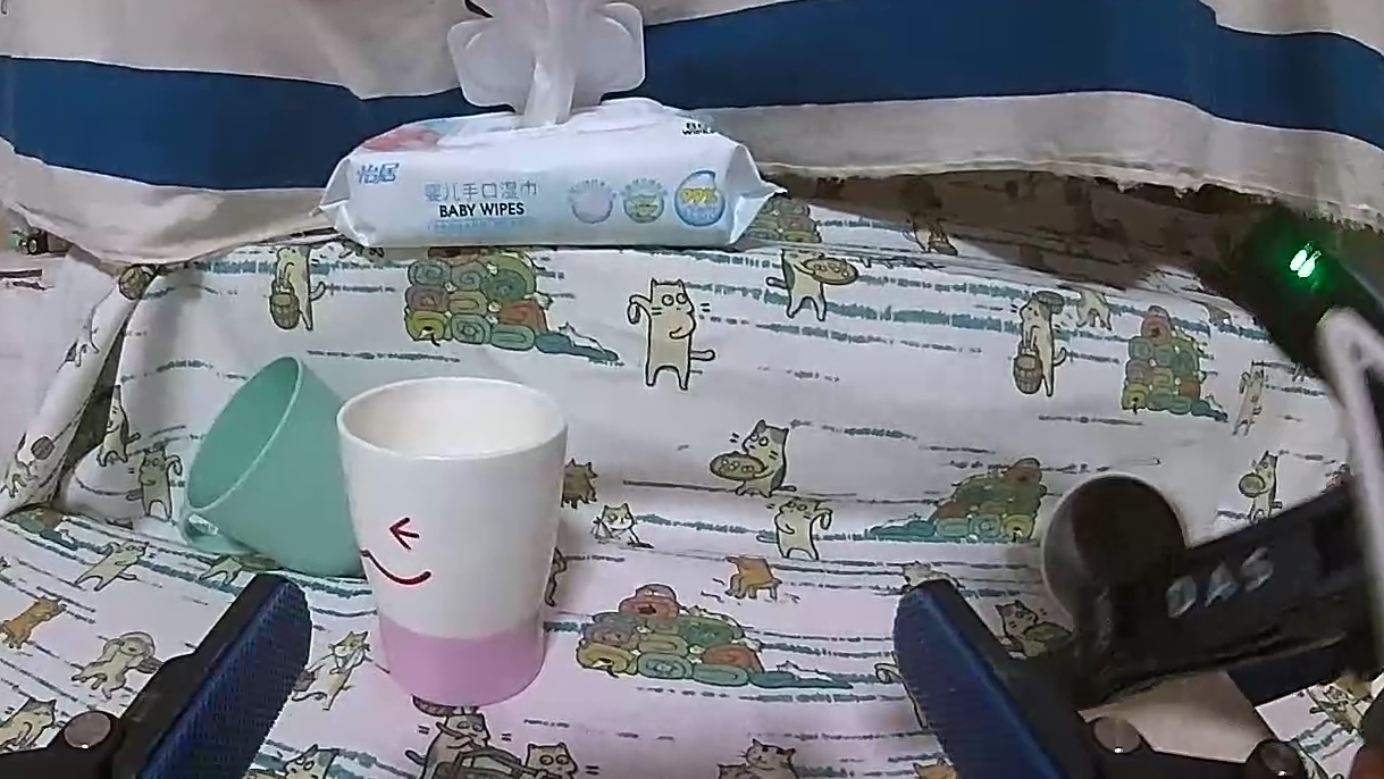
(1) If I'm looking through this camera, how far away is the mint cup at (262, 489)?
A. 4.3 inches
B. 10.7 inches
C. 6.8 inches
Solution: B. 10.7 inches
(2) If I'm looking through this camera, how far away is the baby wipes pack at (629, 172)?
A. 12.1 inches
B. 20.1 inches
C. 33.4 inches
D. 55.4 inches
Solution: A. 12.1 inches
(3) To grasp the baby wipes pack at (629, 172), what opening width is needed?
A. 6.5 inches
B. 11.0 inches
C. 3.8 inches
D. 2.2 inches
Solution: D. 2.2 inches
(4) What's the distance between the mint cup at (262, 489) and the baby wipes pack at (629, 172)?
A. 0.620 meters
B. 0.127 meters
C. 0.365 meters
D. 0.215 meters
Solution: D. 0.215 meters
